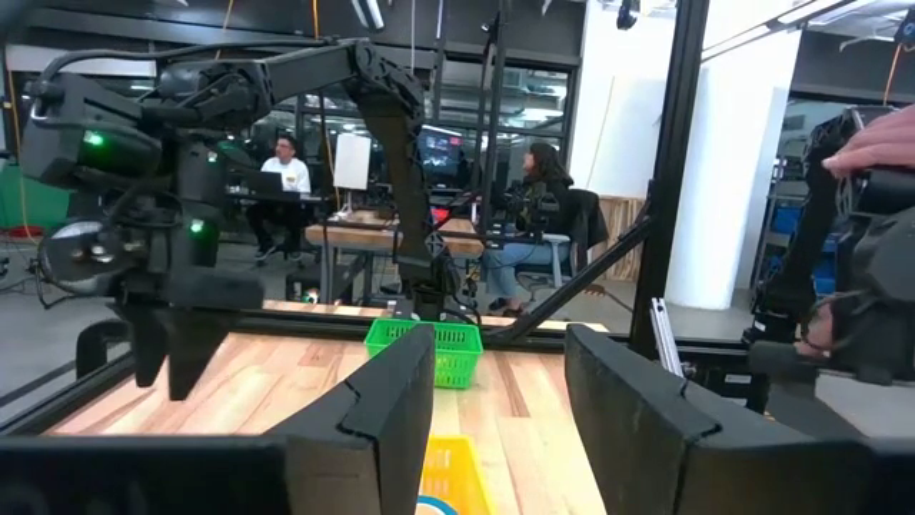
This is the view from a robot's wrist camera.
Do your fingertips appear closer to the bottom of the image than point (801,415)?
no

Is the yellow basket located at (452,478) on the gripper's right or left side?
left

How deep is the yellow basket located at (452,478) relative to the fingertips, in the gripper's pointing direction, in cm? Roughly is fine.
21

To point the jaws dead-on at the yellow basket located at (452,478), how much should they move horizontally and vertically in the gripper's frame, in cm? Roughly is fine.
2 to the left, 25 down

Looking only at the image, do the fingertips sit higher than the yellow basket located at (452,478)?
yes

